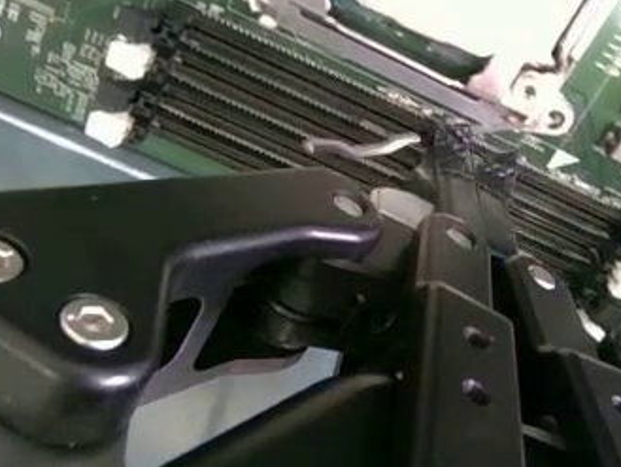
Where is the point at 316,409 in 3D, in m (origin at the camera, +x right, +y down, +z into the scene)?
(0.001, 0.019, 0.080)

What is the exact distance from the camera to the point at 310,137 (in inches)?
8.23

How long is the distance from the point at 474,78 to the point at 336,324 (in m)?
0.100

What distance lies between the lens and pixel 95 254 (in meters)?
0.083

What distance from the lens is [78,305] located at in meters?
0.075

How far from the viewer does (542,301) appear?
11.3 cm

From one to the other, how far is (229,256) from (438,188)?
0.058 meters

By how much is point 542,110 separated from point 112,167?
11.8 centimetres

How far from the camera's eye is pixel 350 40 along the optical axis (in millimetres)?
192

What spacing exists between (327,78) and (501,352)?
12.2cm

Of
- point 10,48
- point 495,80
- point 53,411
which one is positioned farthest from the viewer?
point 10,48

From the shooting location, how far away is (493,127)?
0.200 metres

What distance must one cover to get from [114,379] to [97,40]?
0.153 meters

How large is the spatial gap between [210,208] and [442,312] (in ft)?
0.106

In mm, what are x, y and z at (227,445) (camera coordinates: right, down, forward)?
(-8, 20, 72)

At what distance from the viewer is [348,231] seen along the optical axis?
107 millimetres

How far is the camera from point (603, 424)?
0.084m

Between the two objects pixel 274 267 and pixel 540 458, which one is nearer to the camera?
pixel 540 458

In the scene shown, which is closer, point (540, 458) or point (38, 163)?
point (540, 458)

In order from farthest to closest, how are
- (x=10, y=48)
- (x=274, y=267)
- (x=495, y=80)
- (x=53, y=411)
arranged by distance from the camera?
(x=10, y=48) > (x=495, y=80) > (x=274, y=267) > (x=53, y=411)

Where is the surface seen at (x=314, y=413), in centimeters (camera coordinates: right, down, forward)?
(0.1, 1.9, 8.0)

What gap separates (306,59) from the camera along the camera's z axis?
19.8 cm

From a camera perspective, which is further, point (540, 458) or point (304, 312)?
point (304, 312)
